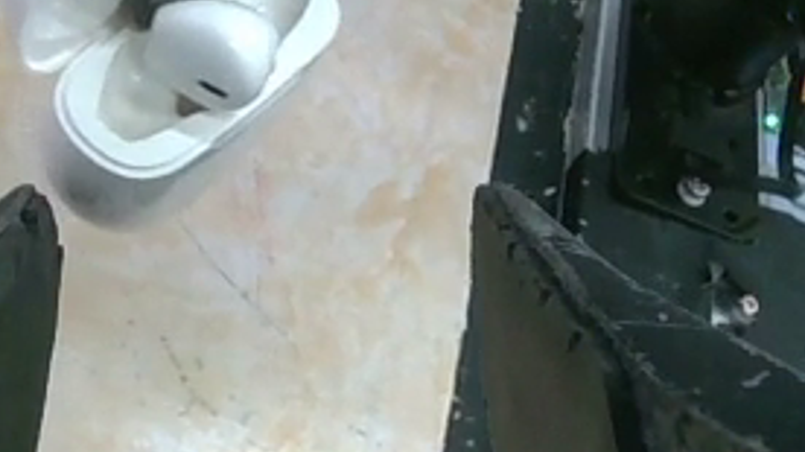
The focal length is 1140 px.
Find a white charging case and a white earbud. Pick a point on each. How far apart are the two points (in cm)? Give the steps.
White charging case: pixel (132, 150), depth ≈ 14.1 cm
White earbud: pixel (208, 48), depth ≈ 14.1 cm
Difference in the image plane ≈ 1.6 cm
Depth difference = 14.1 − 14.1 = 0.0 cm
Distance = √(difference in the image plane² + depth difference²) = √(1.6² + 0.0²) = 1.6 cm
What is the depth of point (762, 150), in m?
0.522
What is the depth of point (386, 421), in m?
0.404
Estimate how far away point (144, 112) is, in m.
0.144
